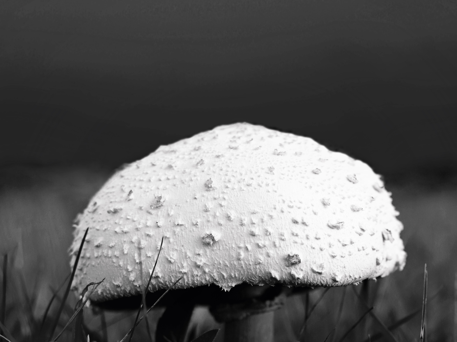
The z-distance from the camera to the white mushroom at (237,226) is 30.0 centimeters.
